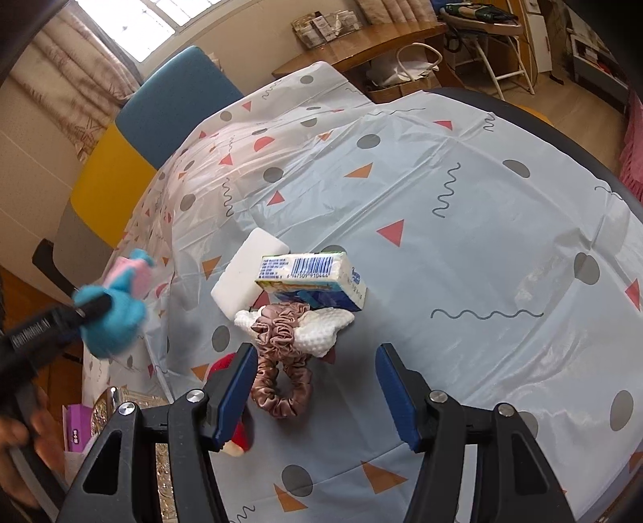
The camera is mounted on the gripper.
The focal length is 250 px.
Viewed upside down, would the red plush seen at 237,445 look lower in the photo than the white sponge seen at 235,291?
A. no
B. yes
A
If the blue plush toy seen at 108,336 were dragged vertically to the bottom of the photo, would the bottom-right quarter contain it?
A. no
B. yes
A
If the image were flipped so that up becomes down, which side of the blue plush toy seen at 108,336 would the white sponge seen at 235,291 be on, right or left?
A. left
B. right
B
